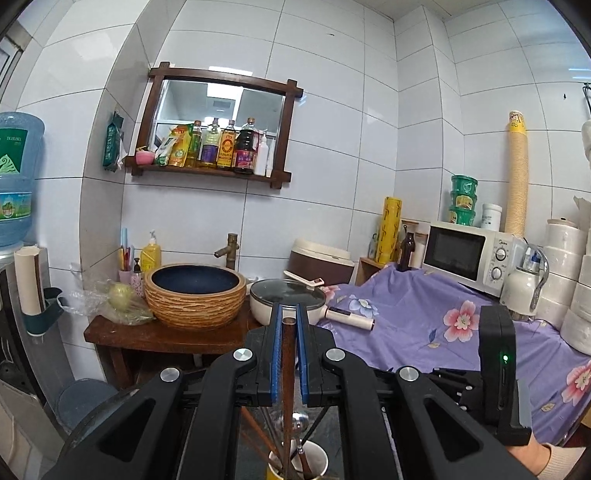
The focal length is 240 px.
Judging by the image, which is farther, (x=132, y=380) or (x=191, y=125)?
(x=191, y=125)

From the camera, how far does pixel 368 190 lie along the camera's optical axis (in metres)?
1.31

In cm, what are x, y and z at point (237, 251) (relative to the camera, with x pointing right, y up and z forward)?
(-27.4, -5.4, 110.1)

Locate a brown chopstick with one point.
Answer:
(288, 378)

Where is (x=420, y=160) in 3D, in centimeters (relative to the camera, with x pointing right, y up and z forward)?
(71.2, 45.7, 117.1)

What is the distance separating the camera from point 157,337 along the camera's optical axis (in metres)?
0.60

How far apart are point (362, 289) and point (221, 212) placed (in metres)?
0.75

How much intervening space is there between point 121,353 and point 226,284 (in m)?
0.50

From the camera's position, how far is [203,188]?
1.00 m

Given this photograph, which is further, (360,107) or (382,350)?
(360,107)

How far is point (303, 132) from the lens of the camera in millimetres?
1123

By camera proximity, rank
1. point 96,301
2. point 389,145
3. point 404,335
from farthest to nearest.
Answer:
point 389,145
point 404,335
point 96,301

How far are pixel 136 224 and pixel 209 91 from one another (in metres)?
0.71

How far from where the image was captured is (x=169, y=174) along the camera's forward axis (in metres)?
0.93

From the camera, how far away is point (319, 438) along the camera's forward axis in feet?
1.16

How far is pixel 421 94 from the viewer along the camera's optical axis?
1105mm

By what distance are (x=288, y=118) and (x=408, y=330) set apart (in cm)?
107.6

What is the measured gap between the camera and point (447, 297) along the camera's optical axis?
791mm
